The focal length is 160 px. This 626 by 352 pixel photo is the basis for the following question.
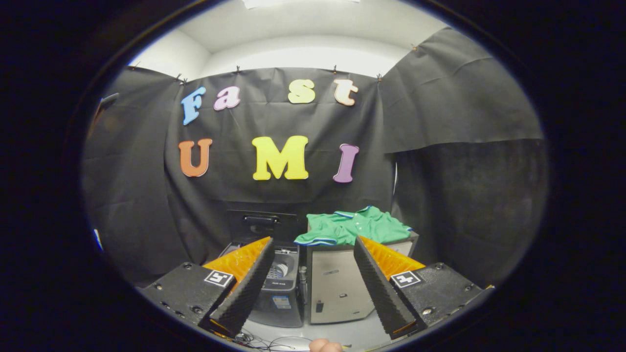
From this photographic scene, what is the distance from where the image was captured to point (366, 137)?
110.2 centimetres

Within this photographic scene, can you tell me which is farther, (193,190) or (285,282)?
(193,190)

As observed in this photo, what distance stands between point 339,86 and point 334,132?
45.8cm

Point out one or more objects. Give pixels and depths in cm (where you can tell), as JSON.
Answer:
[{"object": "black cloth wall", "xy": [146, 205]}, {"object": "pale floor", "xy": [352, 333]}, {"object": "grey box-shaped cabinet", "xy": [337, 289], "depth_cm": 46.6}]

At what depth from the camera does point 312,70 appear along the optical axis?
954 mm

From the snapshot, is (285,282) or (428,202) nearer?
(285,282)

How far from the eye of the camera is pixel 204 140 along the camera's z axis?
0.872m

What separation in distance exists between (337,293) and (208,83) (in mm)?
1730

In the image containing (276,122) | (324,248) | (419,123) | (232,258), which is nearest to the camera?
(232,258)

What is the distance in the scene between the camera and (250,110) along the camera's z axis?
908mm

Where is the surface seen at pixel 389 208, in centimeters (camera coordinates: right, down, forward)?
(56.1, 26.7, 112.8)

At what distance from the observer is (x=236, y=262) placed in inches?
3.42

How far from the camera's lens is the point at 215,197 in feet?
3.132

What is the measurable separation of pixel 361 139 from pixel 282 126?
1.868 ft

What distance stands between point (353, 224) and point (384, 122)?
0.982 m

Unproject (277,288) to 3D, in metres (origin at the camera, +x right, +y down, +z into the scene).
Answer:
(-0.160, 0.497, 0.454)

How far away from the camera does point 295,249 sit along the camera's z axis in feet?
2.455

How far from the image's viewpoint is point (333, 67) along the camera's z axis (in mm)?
974
